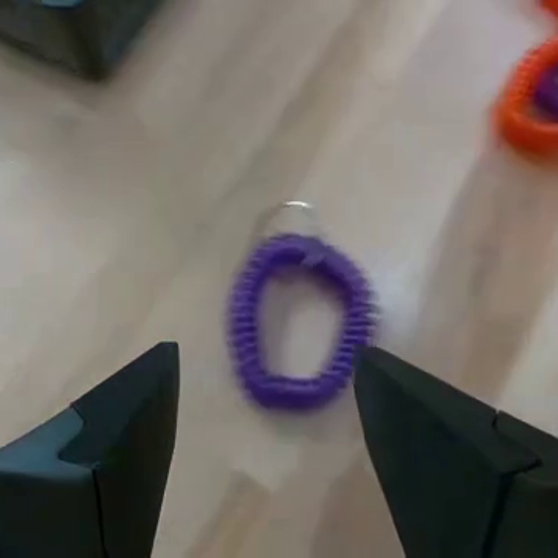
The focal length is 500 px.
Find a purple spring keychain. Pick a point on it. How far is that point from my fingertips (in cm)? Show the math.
Where the fingertips would meet: at (278, 372), depth ~ 11.0 cm
Purple spring keychain: at (301, 253), depth ~ 16.8 cm
Forward = object depth - fingertip depth = 16.8 - 11.0 = 5.8 cm
Right of the fingertips ~ 1.3 cm
Down from the fingertips ~ -2.9 cm
Total distance = sqrt(forward**2 + right**2 + down**2) = sqrt(5.8**2 + 1.3**2 + (-2.9)**2) = 6.6 cm
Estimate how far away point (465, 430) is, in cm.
6.9
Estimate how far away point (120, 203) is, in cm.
17.7
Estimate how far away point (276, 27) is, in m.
0.205
